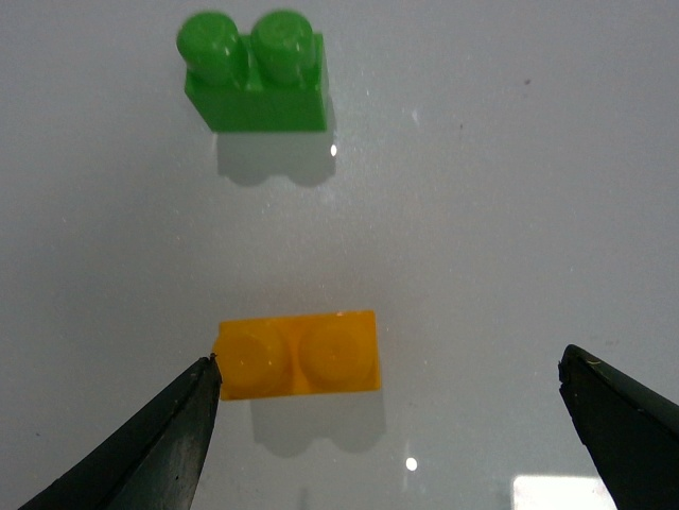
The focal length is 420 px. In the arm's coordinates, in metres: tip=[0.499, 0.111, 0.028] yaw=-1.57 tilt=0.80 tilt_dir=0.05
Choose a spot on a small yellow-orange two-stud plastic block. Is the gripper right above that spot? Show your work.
Small yellow-orange two-stud plastic block: pixel (299, 356)
Going straight down, the gripper lands at: (368, 360)
Offset right in the image ≈ -0.025 m
Offset up in the image ≈ 0.001 m
Image right, in the arm's axes = (cos(yaw), sin(yaw)) = (cos(-1.57), sin(-1.57)) = (0.001, -1.000)
Image up, in the arm's axes = (-sin(yaw), cos(yaw)) = (1.000, 0.001)
Move = offset right × image right + offset up × image up = -0.025 × (0.001, -1.000) + 0.001 × (1.000, 0.001) = (0.001, 0.025) m
Target = tip + move = (0.499, 0.111) + (0.001, 0.025) = (0.500, 0.136) m
Distance to move = √(0.001² + 0.025²) = 0.025 m
Lined up (within 0.02 m)? 0.025 ≥ 0.02, so no
